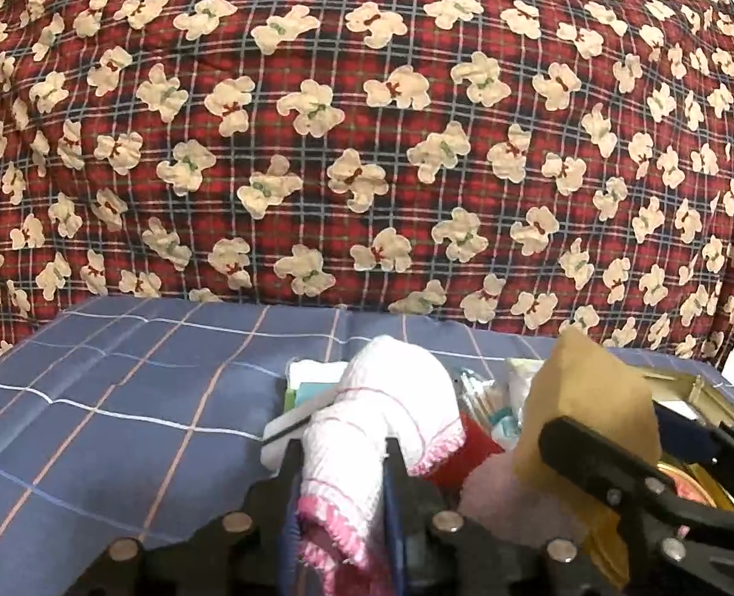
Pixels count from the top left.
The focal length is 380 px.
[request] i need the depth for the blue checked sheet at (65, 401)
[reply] 0.228 metres
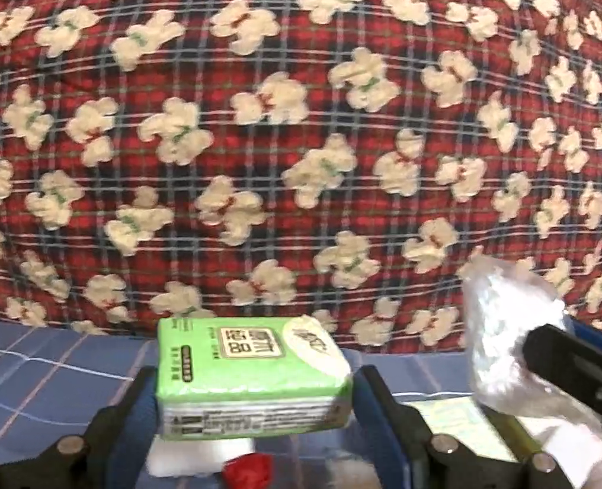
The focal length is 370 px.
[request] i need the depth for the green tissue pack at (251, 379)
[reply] 0.105 metres
